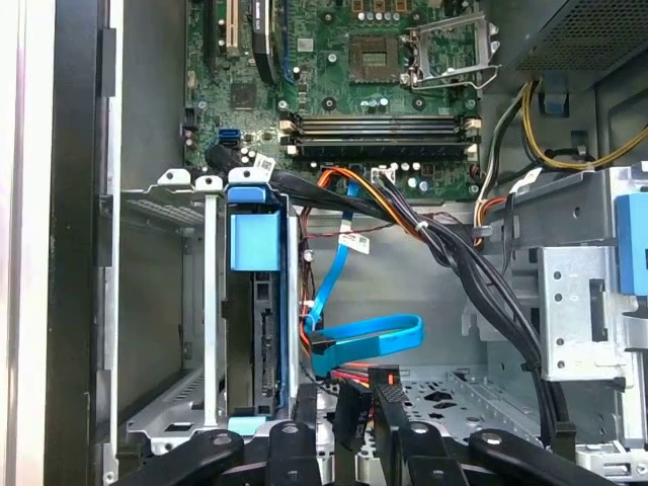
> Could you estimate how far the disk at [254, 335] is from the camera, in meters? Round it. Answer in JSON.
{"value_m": 0.19}
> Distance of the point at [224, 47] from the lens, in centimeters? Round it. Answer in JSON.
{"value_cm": 33}
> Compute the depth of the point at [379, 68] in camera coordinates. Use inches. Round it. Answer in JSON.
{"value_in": 13}
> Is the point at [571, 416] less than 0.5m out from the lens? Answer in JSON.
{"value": true}
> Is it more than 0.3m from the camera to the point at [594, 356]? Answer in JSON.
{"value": false}
